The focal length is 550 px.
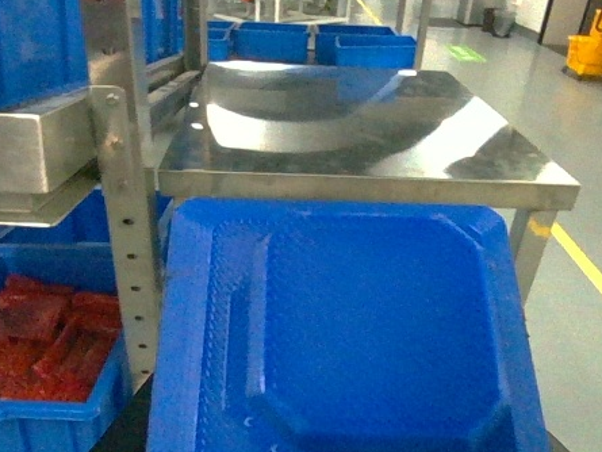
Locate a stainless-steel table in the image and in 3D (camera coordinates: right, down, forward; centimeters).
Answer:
[369,164], at (9.3, -8.3, 75.7)

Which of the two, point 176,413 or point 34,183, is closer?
point 176,413

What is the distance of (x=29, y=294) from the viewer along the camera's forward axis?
1.044 metres

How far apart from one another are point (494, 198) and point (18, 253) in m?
0.904

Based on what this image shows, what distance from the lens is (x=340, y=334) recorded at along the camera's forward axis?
0.063 meters

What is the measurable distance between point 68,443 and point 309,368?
0.765 meters

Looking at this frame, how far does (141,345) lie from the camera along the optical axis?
0.738 metres

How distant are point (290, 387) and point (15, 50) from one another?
64.7 centimetres

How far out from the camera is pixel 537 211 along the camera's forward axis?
76.0 cm

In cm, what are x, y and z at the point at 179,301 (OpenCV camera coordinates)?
(-1.4, 0.9, 6.4)

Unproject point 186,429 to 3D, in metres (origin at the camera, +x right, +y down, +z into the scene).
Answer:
(-0.013, 0.023, 0.060)

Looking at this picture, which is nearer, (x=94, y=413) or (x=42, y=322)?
(x=94, y=413)

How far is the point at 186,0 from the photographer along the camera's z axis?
111.7cm

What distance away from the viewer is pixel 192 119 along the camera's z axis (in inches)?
34.72

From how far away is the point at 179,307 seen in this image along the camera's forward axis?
6.3 centimetres

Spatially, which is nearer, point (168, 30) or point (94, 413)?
point (94, 413)

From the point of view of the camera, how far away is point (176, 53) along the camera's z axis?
4.026 feet

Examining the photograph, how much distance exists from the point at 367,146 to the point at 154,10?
0.524 meters
